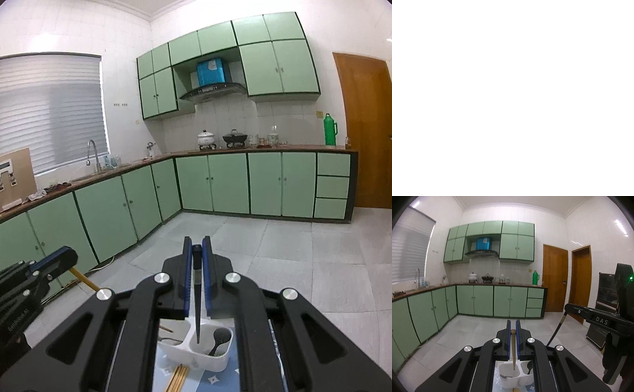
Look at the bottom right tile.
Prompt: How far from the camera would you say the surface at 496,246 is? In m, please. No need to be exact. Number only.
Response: 2.2

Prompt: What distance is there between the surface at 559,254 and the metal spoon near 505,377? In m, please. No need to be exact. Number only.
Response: 3.0

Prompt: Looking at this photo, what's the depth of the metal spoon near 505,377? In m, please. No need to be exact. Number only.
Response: 0.2

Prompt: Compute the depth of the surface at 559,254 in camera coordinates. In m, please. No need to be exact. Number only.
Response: 2.3

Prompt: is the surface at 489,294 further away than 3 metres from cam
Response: no

